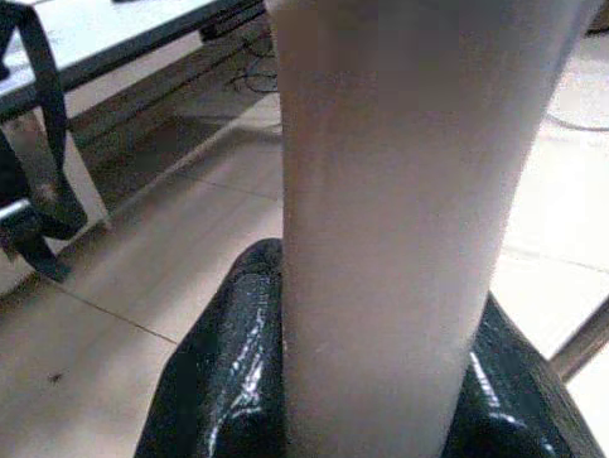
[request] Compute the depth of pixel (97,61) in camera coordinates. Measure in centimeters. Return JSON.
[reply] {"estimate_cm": 52.9}
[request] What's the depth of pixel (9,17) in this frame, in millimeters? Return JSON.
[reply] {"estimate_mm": 473}
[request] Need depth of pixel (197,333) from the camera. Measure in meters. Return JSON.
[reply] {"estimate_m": 0.064}
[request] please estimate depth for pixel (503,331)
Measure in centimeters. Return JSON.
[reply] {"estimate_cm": 6.3}
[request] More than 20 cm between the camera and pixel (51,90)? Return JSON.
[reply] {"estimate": true}
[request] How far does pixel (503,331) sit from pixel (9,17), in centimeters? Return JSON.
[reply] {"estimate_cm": 55.3}
